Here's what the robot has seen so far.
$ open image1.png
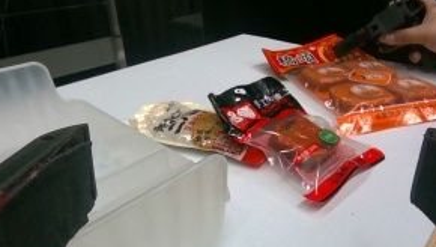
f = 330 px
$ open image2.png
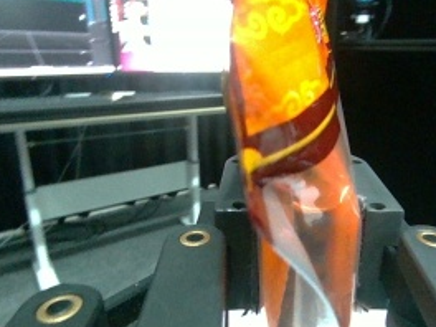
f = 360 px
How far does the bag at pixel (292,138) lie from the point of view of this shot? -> About 65 mm.
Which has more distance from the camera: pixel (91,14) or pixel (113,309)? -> Pixel (91,14).
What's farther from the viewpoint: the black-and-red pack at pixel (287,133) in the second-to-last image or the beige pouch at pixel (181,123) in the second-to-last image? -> The beige pouch.
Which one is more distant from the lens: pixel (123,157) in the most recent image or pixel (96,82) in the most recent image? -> Pixel (123,157) in the most recent image.
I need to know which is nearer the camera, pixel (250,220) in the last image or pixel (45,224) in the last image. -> Pixel (250,220) in the last image.
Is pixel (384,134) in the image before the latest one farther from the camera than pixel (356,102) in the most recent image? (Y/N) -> N.
